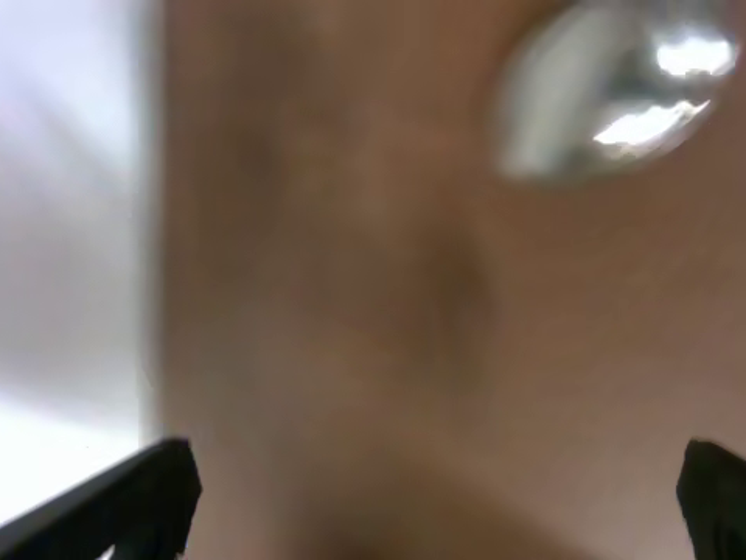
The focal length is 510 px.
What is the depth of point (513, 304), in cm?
18.0
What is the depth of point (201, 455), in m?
0.33
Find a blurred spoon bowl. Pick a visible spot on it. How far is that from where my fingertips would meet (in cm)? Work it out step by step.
Where the fingertips would meet: pixel (431, 463), depth: about 9.5 cm
Blurred spoon bowl: pixel (623, 86), depth: about 13.7 cm
Forward = object depth - fingertip depth = 13.7 - 9.5 = 4.2 cm
Right of the fingertips: about 5.2 cm
Down from the fingertips: about -8.7 cm
Distance = sqrt(forward^2 + right^2 + down^2) = sqrt(4.2^2 + 5.2^2 + (-8.7)^2) = 11.0 cm
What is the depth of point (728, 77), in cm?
12.7
